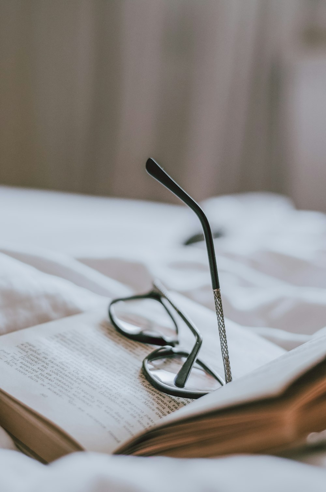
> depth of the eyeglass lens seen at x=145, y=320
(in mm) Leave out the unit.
386
